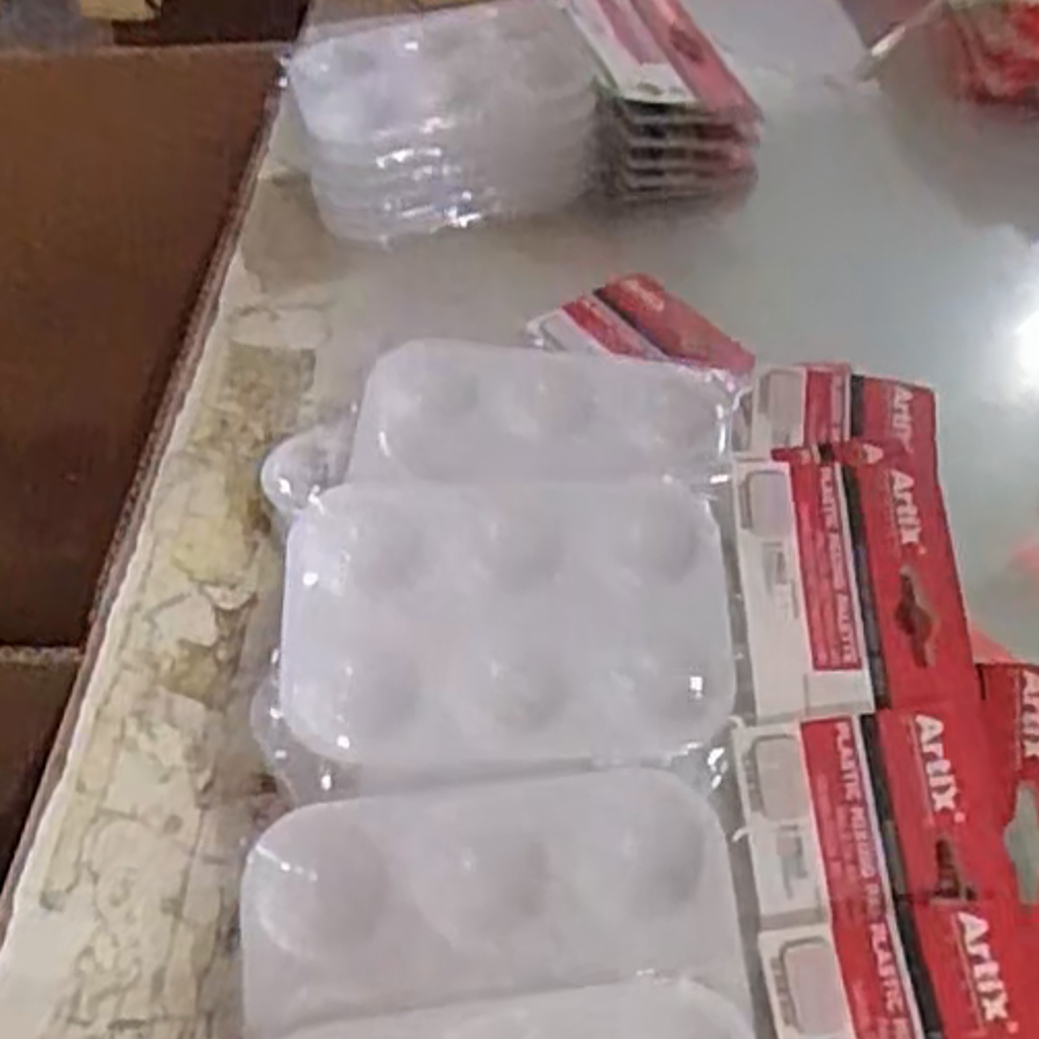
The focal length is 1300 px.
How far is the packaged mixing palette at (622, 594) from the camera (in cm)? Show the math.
Edges: (280, 638), (961, 594)
Actual span ≈ 19.2 cm
Span in pixels = sqrt((961 - 280)^2 + (638 - 594)^2) = 682 px
Depth = focal length * actual span / span in pixels = 1300 * 19.2 / 682 = 36.6 cm
